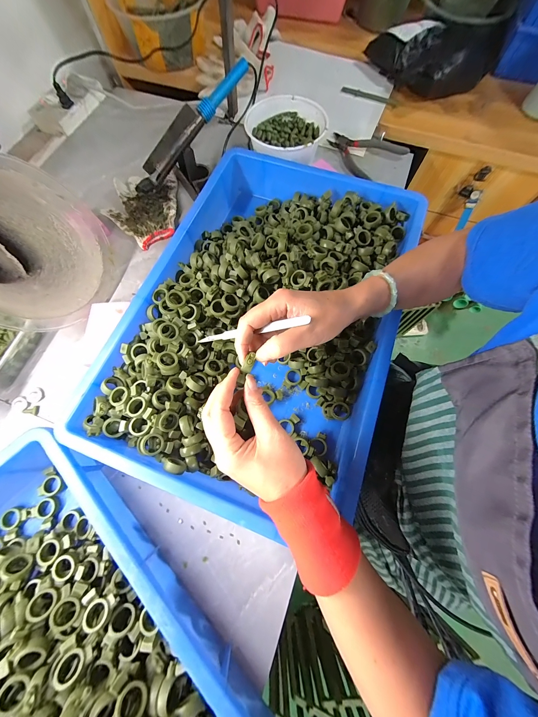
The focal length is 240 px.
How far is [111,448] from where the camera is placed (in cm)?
29.5

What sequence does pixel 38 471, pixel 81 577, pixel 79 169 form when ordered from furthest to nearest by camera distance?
pixel 79 169 → pixel 38 471 → pixel 81 577

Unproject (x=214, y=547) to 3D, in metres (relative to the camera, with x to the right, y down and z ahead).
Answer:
(-0.074, 0.257, 0.323)

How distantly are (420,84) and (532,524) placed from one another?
2.982 feet

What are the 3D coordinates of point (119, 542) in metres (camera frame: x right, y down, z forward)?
(-0.164, 0.202, 0.260)

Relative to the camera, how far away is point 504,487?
0.581 feet

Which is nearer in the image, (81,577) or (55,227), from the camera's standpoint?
(81,577)

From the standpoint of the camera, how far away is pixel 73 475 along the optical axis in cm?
28.2

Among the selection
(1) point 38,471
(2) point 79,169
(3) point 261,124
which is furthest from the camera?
(2) point 79,169

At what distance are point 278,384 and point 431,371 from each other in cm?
20.4

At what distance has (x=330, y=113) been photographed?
2.234 feet

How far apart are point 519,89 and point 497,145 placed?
9.12 inches

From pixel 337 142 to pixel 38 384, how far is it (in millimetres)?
794

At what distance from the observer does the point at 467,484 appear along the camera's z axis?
206 mm

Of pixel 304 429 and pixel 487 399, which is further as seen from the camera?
pixel 304 429

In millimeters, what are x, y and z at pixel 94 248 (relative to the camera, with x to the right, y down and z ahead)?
(-301, -190, 409)

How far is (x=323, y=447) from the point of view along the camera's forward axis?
346mm

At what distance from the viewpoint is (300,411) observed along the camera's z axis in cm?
37.1

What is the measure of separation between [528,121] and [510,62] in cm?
19.0

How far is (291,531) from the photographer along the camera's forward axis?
0.683ft

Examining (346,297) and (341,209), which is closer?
(346,297)

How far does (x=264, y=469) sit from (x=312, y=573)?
99mm

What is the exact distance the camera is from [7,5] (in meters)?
0.520
